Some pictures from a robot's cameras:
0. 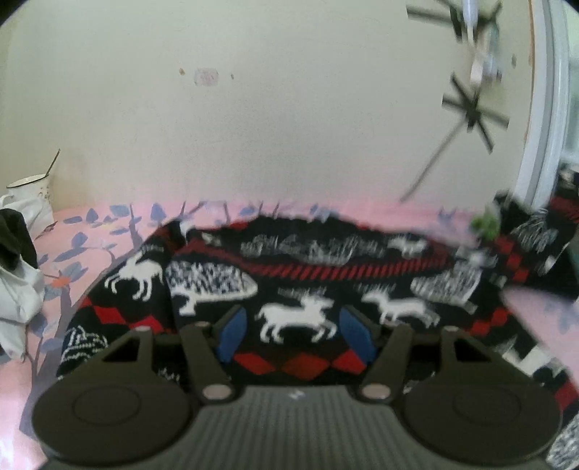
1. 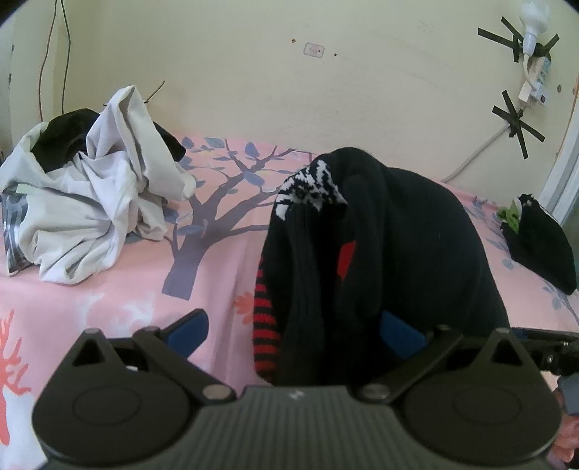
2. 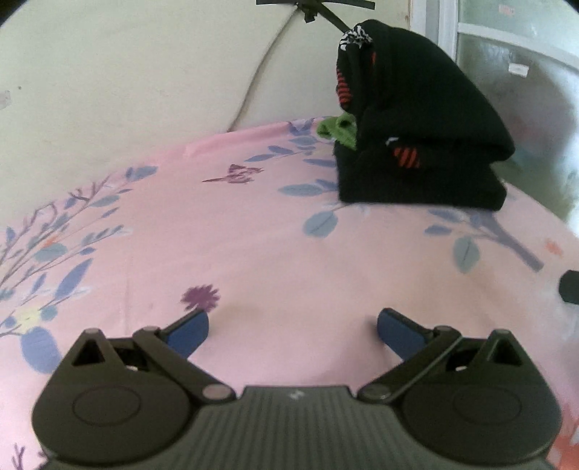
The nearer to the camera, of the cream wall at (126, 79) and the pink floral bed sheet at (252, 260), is the pink floral bed sheet.
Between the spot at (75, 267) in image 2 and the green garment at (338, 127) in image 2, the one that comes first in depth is the spot at (75, 267) in image 2.
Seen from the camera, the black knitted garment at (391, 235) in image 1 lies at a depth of 5.2 inches.
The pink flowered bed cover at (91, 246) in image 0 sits 10.7 inches from the camera.
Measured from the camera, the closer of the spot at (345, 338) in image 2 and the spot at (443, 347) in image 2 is the spot at (443, 347) in image 2.
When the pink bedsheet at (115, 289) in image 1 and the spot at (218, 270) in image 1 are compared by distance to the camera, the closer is the pink bedsheet at (115, 289) in image 1.
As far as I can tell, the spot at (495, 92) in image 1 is 16.2 inches from the camera.
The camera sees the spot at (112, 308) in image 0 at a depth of 6.4 inches.
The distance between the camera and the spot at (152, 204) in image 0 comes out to 15.7 inches.
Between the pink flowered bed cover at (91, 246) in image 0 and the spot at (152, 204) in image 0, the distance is 5.7 inches.
